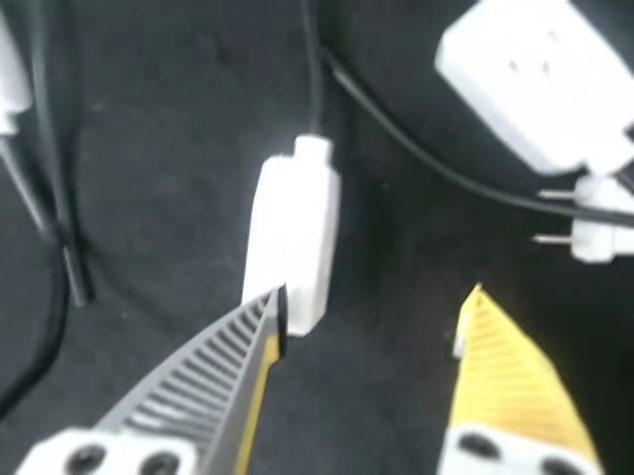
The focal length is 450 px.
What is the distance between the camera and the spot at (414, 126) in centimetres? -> 14
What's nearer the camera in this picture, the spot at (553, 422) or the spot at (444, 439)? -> spot at (553, 422)
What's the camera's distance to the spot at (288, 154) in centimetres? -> 15
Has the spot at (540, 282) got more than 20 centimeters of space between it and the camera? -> no
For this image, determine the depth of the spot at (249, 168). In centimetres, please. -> 15
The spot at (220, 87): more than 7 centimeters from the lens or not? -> yes
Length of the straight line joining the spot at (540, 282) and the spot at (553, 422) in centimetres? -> 7
